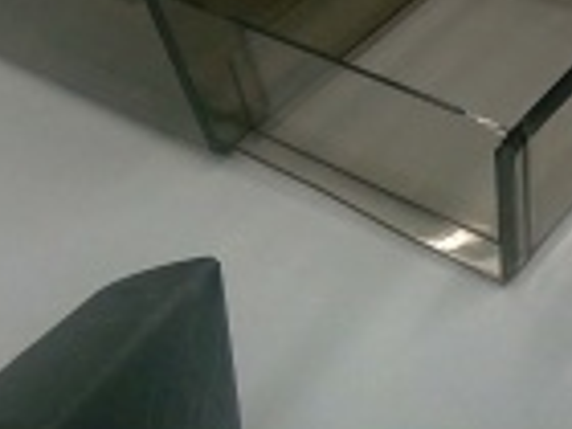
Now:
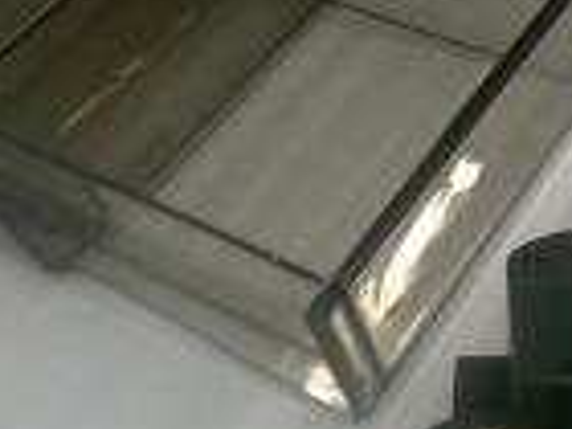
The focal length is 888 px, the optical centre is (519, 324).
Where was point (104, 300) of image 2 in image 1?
[261, 180]
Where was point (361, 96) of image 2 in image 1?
[495, 37]
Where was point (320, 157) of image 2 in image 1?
[459, 81]
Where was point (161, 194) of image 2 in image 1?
[312, 101]
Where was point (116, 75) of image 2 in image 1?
out of view
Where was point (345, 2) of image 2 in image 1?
out of view
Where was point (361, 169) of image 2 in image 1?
[497, 93]
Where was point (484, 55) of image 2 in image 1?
out of view
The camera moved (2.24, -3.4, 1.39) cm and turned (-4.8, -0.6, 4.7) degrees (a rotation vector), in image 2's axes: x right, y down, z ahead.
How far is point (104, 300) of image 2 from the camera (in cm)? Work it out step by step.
In image 1: (261, 180)
Lens distortion: small
With the camera's turn undone = (261, 180) rotated by (4.8, 0.6, -4.7) degrees = (253, 125)
Parallax in y = 125 - 300 = -175 px
Pixels from centre = 125 - 324 = -199 px
Depth = (focal length * move down - pixels from centre * move ahead) / parallax = (888 * (-3.4) - (-199) * 1.39) / (-175) = (-3019.2 - (-276.61)) / (-175) = -2742.59 / (-175) = 15.7 cm
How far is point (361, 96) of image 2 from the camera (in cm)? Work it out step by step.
In image 1: (495, 37)
Lens distortion: small
With the camera's turn undone = (495, 37) rotated by (4.8, 0.6, -4.7) degrees = (476, -45)
Parallax in y = -45 - 96 = -141 px
Pixels from centre = -45 - 324 = -369 px
Depth = (focal length * move down - pixels from centre * move ahead) / parallax = (888 * (-3.4) - (-369) * 1.39) / (-141) = (-3019.2 - (-512.91)) / (-141) = -2506.29 / (-141) = 17.8 cm
